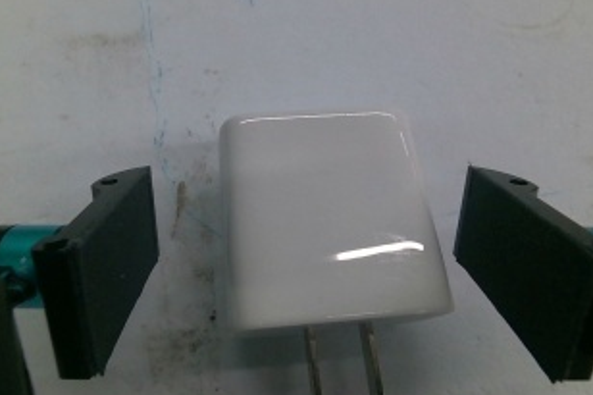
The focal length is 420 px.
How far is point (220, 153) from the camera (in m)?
0.101
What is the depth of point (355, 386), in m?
0.102
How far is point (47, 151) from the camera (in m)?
0.124
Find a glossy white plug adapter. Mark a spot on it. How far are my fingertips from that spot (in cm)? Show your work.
Where the fingertips would meet: at (305, 216), depth: about 11.4 cm
Glossy white plug adapter: at (335, 257), depth: about 8.6 cm
Forward = object depth - fingertip depth = 8.6 - 11.4 = -2.8 cm
Right of the fingertips: about 0.4 cm
Down from the fingertips: about 0.7 cm
Total distance = sqrt(forward^2 + right^2 + down^2) = sqrt((-2.8)^2 + 0.4^2 + 0.7^2) = 2.9 cm
